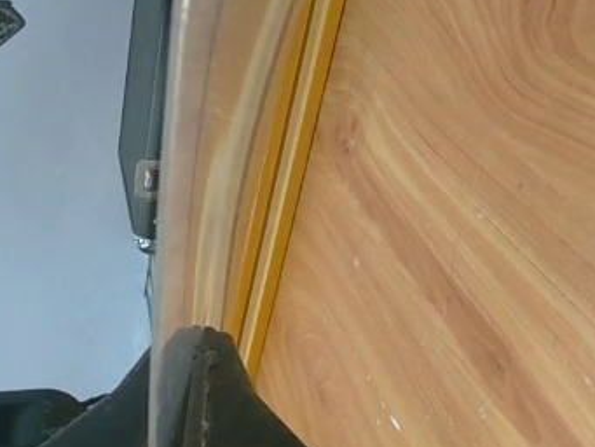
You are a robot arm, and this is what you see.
Operator: Farther one, point (489, 240) or point (348, 360)?
A: point (348, 360)
B: point (489, 240)
Robot: A: point (348, 360)
Operator: Please identify which of point (25, 351) and point (482, 425) is nearest the camera.
A: point (25, 351)
B: point (482, 425)
Robot: B: point (482, 425)
Operator: What's the difference between how far point (384, 170) is and how far point (571, 383) is from the camera?
A: 7.1cm
B: 16.3cm
C: 10.8cm
Robot: C: 10.8cm
